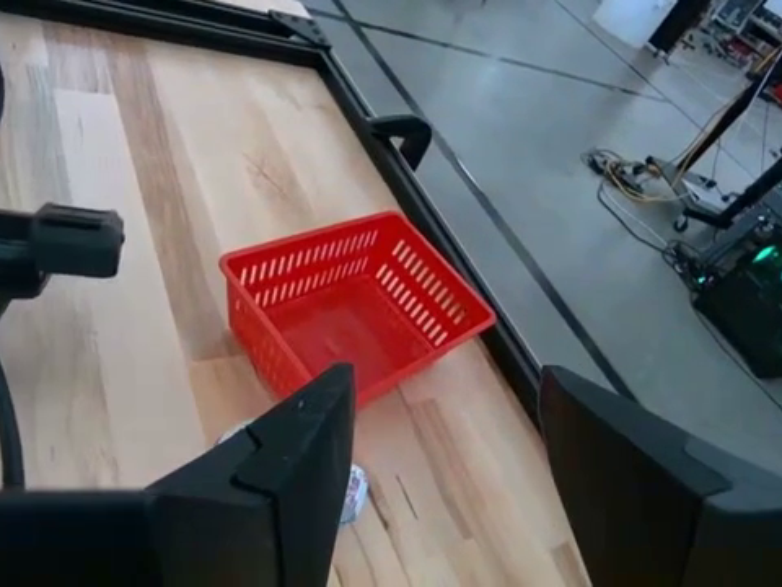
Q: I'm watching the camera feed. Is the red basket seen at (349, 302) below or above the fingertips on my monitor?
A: above
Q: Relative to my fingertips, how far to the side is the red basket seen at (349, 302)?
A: 4.7 cm to the left
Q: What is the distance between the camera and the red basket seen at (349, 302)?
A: 39.3 cm
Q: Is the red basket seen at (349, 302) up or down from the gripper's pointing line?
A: down
